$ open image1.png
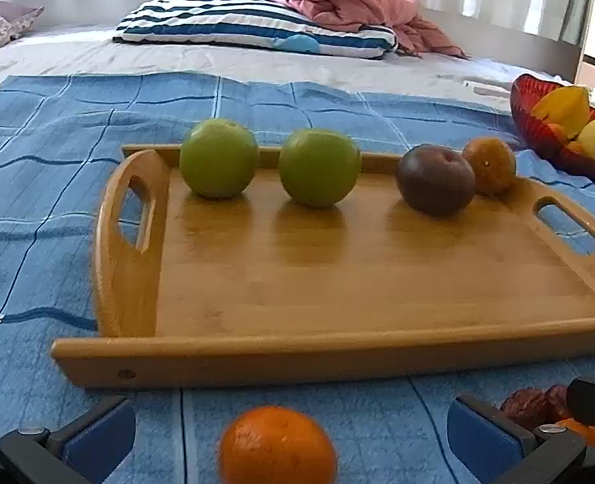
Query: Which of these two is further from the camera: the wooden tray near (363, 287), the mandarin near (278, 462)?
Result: wooden tray
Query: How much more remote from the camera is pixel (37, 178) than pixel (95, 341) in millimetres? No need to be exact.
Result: 179
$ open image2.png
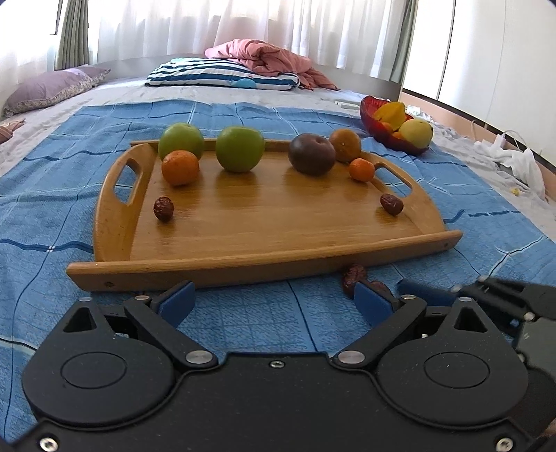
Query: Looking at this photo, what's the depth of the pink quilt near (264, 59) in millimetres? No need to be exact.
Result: 1016
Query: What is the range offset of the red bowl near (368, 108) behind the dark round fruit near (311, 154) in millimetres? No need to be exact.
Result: 298
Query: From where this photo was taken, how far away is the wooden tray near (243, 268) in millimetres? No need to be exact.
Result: 172
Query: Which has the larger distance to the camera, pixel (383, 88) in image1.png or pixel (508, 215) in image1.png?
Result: pixel (383, 88) in image1.png
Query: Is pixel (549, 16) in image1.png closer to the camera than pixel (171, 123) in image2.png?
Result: No
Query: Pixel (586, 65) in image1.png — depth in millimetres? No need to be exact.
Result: 1580
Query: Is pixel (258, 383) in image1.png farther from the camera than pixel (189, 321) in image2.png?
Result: Yes
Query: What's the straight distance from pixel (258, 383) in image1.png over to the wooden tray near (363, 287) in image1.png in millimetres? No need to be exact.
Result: 98
